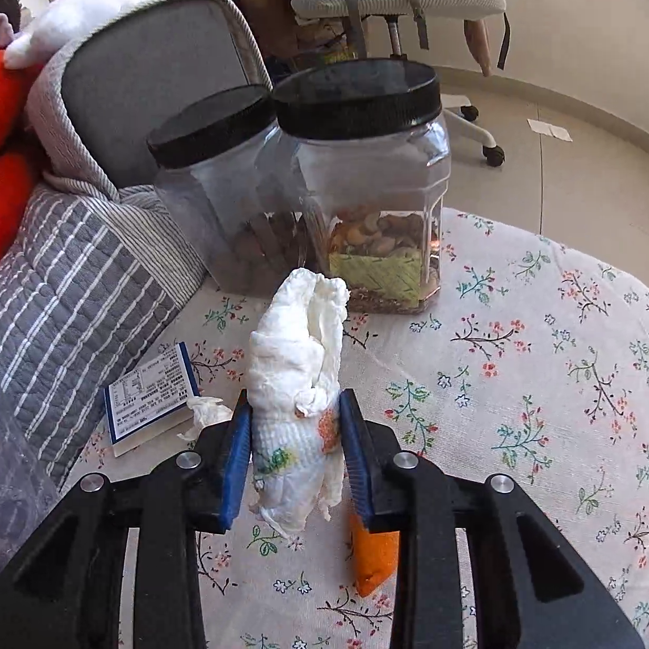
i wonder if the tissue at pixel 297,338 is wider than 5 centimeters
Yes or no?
No.
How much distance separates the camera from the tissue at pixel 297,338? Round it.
11 centimeters.
